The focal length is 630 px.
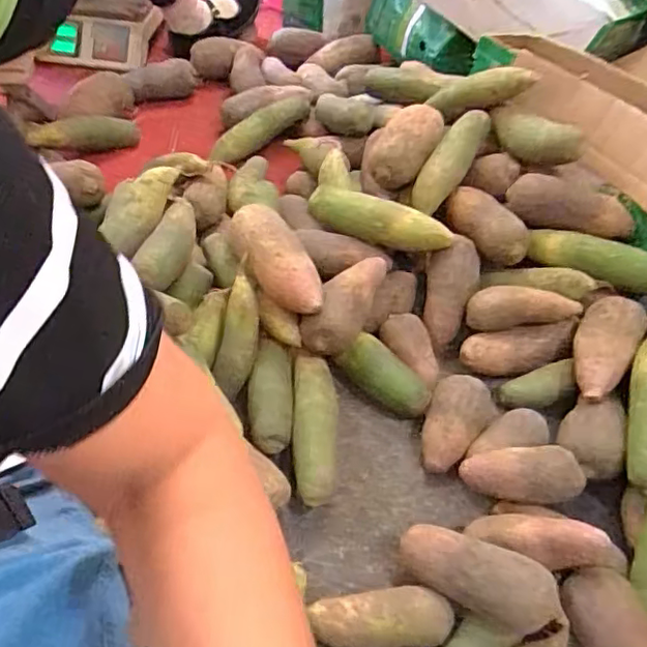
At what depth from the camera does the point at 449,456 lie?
74.1 cm

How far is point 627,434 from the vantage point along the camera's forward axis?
73.6 cm

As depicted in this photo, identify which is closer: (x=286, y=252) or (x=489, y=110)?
(x=286, y=252)

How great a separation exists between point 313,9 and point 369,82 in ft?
1.11

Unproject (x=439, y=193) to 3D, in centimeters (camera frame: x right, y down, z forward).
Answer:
(16.3, -18.5, 92.4)

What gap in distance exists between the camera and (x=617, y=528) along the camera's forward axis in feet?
2.38

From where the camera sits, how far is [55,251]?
180mm

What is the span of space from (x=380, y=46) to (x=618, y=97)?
53.5 cm

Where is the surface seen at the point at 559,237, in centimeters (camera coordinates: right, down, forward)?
(31.3, -11.3, 87.7)

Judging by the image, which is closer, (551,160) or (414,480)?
(414,480)

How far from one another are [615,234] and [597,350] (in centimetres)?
18.6

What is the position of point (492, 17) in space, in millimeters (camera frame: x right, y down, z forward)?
(274, -502, 1088)

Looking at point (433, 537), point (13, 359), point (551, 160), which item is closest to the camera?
point (13, 359)

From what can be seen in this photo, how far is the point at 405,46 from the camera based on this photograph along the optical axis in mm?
1257

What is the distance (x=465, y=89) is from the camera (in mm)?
986

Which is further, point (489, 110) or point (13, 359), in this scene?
point (489, 110)

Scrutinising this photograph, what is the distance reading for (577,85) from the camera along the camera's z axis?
93.8 cm

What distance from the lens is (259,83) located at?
4.097 ft

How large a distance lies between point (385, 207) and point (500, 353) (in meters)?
0.24

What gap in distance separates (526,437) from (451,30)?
2.558 feet

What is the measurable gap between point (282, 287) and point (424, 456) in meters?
0.27

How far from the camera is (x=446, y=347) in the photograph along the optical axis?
0.87 meters

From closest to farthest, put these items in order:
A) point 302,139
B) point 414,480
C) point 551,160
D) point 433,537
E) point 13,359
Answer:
point 13,359, point 433,537, point 414,480, point 551,160, point 302,139
